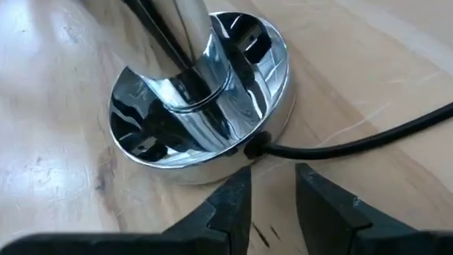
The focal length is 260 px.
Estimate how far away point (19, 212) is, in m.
0.156
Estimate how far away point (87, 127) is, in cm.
16.9
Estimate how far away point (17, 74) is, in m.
0.234
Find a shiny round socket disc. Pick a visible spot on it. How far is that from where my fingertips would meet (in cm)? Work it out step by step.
Where the fingertips would meet: at (274, 181), depth ≈ 10.9 cm
Shiny round socket disc: at (188, 143), depth ≈ 10.8 cm
Forward = object depth - fingertip depth = 10.8 - 10.9 = -0.1 cm
Right of the fingertips ≈ -3.6 cm
Down from the fingertips ≈ -1.6 cm
Distance = √(forward² + right² + down²) = √((-0.1)² + (-3.6)² + (-1.6)²) = 3.9 cm
